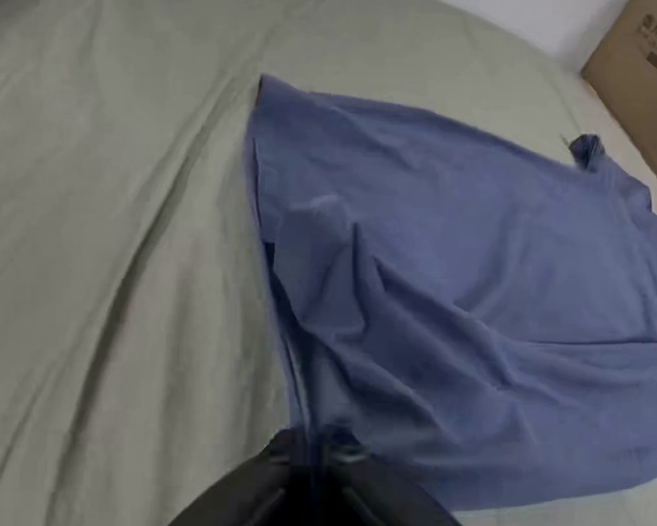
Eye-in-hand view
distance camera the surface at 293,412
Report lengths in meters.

~0.172 m

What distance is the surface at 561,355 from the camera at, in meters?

~0.240 m

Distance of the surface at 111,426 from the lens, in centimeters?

~14.3 cm

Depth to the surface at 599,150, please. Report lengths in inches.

~17.3 in

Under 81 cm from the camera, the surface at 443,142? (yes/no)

yes

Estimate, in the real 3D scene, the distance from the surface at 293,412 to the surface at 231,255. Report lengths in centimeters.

~9.6 cm

